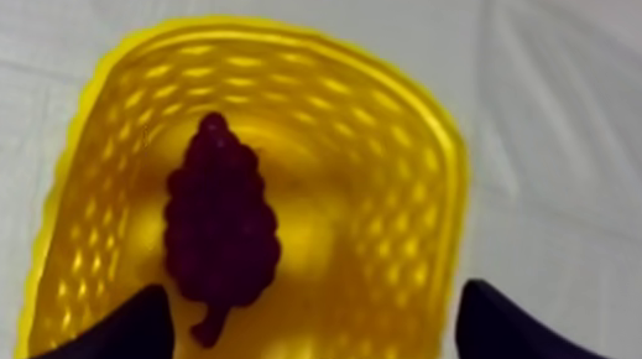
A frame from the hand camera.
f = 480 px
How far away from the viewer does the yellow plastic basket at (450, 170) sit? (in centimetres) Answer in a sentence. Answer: The depth is 22.3 cm.
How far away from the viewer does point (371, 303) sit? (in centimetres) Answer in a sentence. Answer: The depth is 24.7 cm.
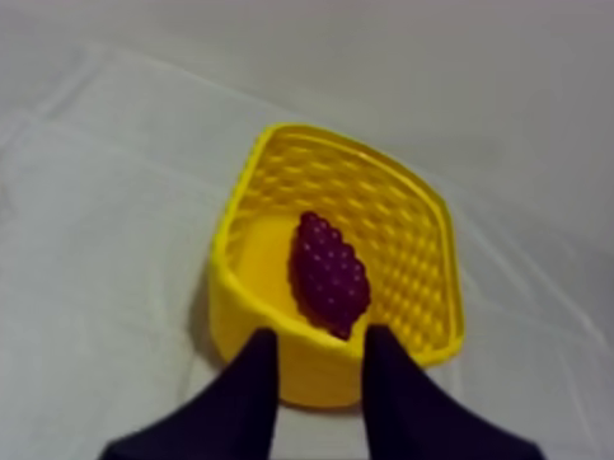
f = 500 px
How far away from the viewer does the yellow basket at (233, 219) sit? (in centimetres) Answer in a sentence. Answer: The depth is 29.3 cm.
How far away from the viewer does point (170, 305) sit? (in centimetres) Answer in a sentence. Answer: The depth is 35.6 cm.
